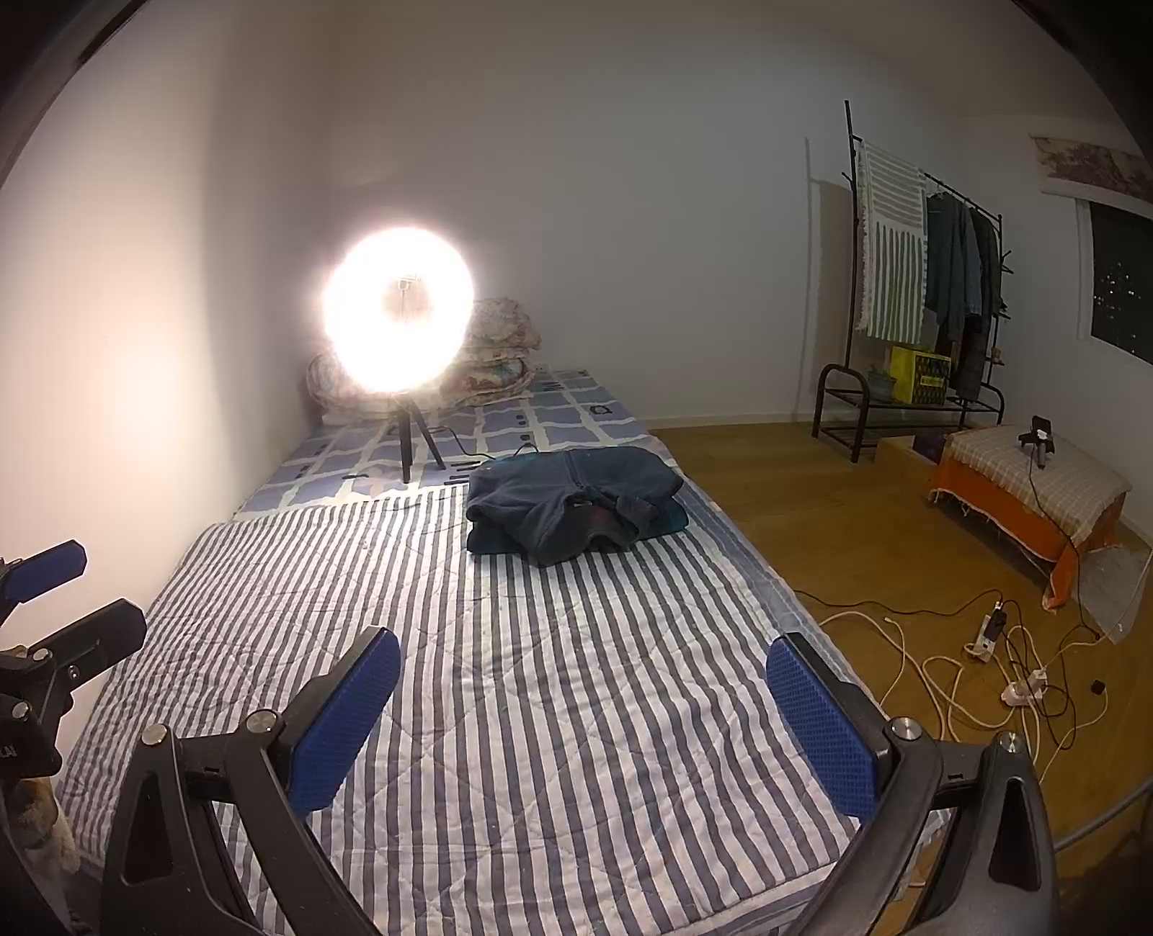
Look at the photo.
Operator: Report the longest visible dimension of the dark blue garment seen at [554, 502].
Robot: 317 mm
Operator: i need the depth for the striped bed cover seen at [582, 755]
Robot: 357 mm
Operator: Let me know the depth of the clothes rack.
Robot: 1908 mm
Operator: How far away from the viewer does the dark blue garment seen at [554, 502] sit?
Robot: 653 mm
